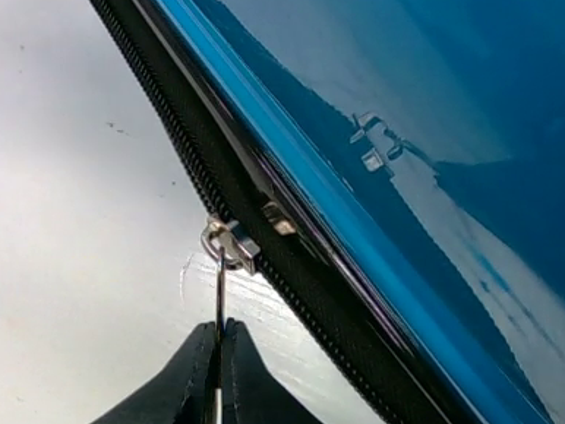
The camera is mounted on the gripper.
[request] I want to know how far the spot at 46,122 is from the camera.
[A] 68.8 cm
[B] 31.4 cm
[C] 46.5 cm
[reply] B
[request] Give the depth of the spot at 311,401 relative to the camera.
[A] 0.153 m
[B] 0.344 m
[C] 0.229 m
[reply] C
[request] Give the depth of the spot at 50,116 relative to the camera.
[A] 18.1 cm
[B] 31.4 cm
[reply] B
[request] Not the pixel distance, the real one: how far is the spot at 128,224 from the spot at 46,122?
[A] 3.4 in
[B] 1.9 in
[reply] A
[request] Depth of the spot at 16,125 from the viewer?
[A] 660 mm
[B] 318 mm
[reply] B
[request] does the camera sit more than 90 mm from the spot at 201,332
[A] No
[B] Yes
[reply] B
